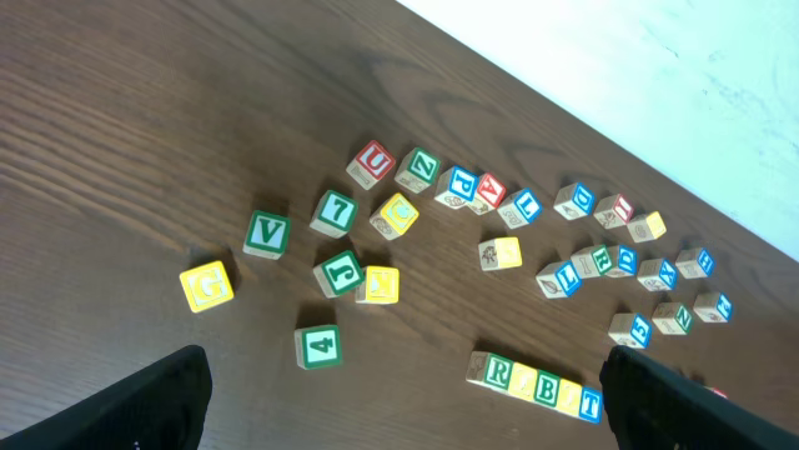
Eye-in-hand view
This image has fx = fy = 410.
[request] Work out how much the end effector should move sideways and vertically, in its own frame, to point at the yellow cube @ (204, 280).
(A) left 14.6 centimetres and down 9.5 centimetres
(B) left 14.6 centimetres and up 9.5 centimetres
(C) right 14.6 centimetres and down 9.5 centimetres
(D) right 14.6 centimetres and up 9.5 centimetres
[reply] A
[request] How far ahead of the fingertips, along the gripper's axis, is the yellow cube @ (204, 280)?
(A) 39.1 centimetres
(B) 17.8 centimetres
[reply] B
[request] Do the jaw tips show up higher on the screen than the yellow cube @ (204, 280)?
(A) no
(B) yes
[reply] A
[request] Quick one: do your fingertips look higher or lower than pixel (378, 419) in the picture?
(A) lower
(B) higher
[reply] B
